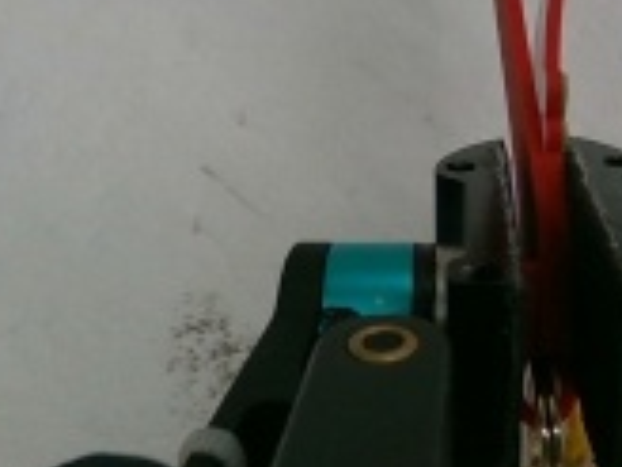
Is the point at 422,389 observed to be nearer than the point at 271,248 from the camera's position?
Yes

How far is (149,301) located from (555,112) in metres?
0.076

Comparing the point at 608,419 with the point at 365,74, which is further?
the point at 365,74

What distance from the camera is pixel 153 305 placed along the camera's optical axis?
148 millimetres

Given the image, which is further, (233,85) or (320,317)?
(233,85)

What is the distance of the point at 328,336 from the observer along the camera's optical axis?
7.3cm

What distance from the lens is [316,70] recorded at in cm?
15.3

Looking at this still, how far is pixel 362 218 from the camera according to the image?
0.474ft

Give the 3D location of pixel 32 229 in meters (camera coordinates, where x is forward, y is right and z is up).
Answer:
(0.156, -0.048, 0.001)

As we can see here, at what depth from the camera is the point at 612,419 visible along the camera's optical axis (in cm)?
8.1

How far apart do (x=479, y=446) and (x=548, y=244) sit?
0.102 feet

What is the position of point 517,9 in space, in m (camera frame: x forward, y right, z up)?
(0.127, 0.033, 0.036)

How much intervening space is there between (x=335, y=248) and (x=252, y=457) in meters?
0.025

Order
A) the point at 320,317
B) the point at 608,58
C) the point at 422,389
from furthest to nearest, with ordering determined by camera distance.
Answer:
the point at 608,58 → the point at 320,317 → the point at 422,389

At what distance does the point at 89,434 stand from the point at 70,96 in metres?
0.061

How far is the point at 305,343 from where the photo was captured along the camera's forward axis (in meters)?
0.083

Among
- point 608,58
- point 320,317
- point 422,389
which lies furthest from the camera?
point 608,58

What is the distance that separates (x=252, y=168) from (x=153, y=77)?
2.7 centimetres

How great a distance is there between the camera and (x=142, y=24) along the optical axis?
16.2cm

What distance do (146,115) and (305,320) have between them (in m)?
0.084

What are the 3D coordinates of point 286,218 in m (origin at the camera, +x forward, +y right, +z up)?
(0.147, -0.004, 0.003)

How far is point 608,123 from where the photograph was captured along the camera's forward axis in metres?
0.140

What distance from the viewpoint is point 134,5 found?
0.163m
